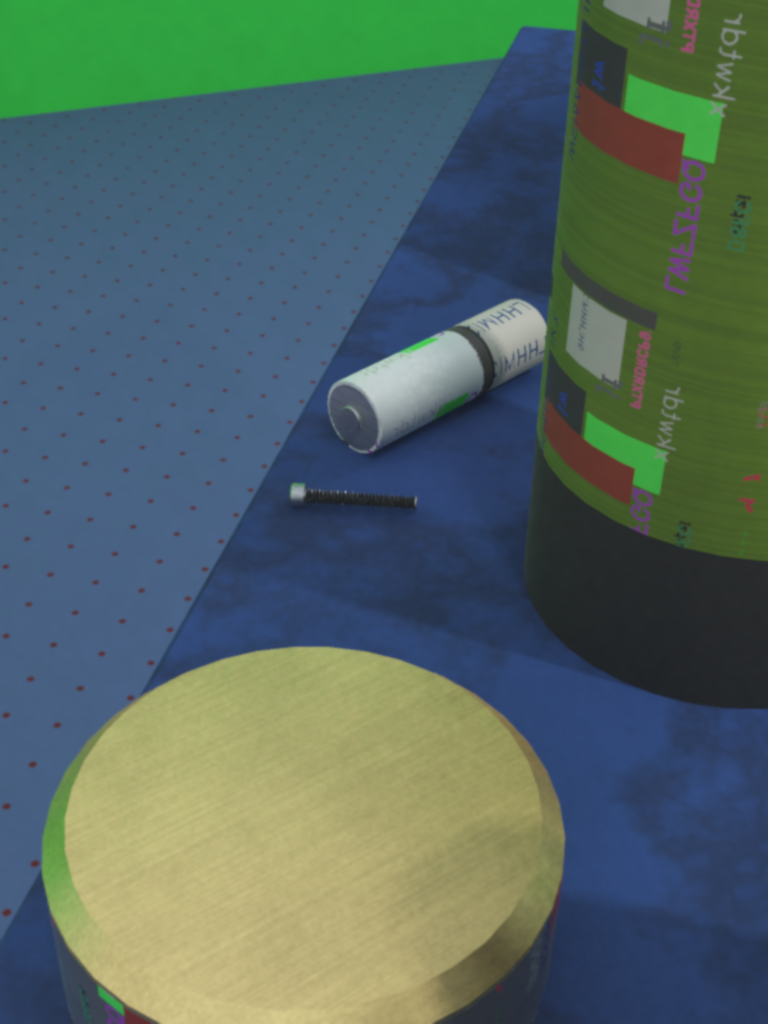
Q1. Could you estimate how much farther the bolt at pixel 345,499 is from the camera than the can at pixel 305,851?
A1. 13.3cm.

Q2. Judge whether the battery at pixel 436,375 lies more than 90cm away from the camera. Return a boolean.
A2. False

Q3. Can you tell how far the spot at 85,110 is from the camera?
A3. 275.6cm.

Q4. Along the viewing direction, how far away is the spot at 550,351?
A4. 28.8cm.

